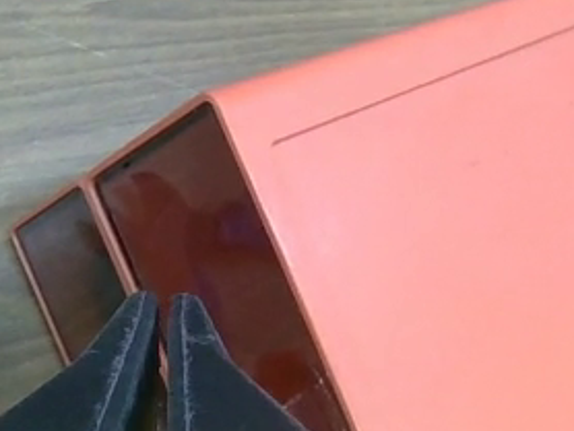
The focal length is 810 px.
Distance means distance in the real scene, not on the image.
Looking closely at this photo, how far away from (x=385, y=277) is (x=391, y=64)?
52 mm

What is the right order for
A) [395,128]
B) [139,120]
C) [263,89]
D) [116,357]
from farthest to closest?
[139,120] → [395,128] → [263,89] → [116,357]

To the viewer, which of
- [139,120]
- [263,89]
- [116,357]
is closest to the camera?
[116,357]

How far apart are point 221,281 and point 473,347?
0.060 metres

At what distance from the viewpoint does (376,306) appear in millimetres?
178

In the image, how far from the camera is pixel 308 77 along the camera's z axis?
18.0 centimetres

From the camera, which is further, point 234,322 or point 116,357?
point 234,322

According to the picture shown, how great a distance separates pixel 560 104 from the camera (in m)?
0.234

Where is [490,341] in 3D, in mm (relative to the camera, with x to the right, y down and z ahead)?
(47, 30, 196)

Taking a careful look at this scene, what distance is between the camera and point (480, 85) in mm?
215

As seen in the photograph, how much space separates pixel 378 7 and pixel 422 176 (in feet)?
0.787

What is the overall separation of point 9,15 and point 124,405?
246mm

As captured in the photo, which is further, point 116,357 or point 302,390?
point 302,390

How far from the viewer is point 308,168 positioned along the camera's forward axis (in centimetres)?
17.5

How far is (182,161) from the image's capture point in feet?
0.595

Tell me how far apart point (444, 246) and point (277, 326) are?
46mm

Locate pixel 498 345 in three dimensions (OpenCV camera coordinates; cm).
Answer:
(4.9, 3.1, 19.8)

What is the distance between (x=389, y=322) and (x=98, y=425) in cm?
10.4

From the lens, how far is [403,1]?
1.397ft

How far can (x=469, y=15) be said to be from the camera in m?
0.219

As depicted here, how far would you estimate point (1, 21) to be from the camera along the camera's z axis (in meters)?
0.295

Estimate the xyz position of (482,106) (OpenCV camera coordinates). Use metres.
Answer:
(0.049, -0.028, 0.214)

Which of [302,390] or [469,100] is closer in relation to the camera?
[302,390]
